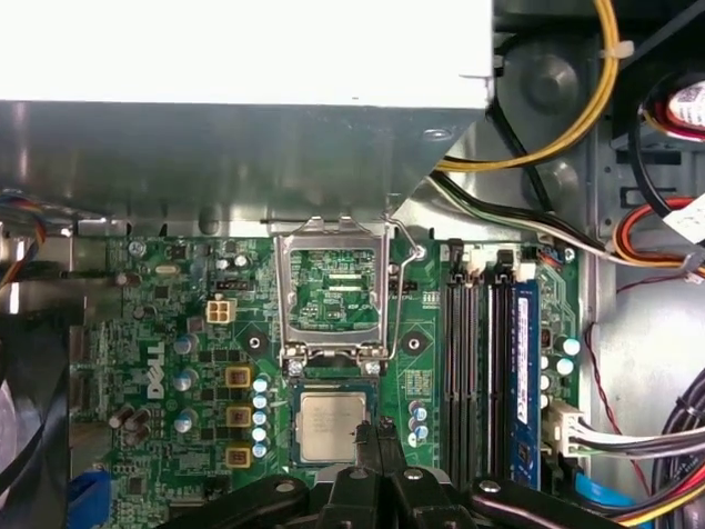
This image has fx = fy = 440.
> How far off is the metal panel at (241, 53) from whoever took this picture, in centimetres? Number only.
6.8
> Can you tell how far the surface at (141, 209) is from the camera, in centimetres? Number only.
18.2
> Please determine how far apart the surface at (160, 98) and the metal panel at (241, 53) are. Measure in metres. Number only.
0.014
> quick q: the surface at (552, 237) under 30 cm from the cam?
yep
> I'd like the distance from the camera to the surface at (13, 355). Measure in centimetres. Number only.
13.8
